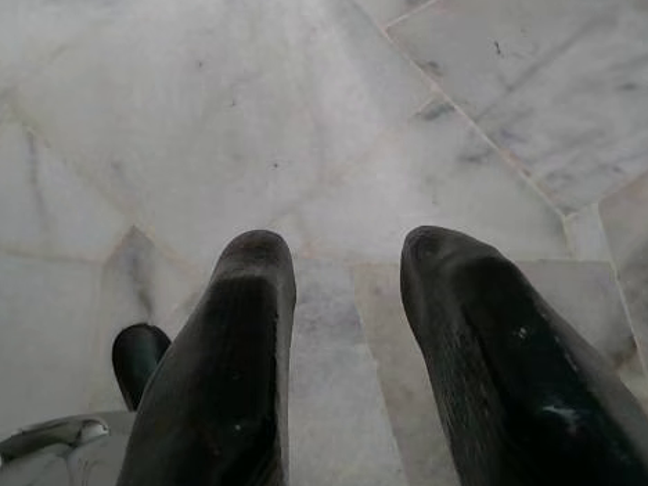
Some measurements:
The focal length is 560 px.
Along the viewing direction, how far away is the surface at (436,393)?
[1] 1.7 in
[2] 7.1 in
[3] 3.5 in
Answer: [3] 3.5 in
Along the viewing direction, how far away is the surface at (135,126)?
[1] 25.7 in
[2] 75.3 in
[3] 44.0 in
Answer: [1] 25.7 in
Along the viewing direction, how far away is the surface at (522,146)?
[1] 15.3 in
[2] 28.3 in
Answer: [2] 28.3 in
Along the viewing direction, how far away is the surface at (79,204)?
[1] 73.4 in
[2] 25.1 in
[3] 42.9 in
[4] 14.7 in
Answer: [2] 25.1 in
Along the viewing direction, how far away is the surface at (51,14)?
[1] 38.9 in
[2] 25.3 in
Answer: [2] 25.3 in
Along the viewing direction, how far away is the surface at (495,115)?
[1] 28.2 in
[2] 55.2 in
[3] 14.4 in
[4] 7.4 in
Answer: [1] 28.2 in
